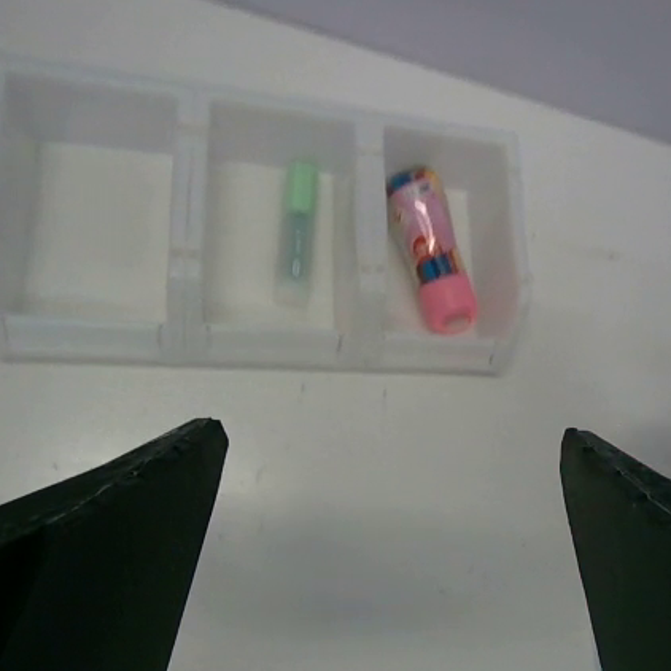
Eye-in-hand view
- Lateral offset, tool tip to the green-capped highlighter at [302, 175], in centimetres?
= 8.7 to the left
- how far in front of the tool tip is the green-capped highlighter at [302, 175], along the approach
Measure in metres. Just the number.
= 0.359
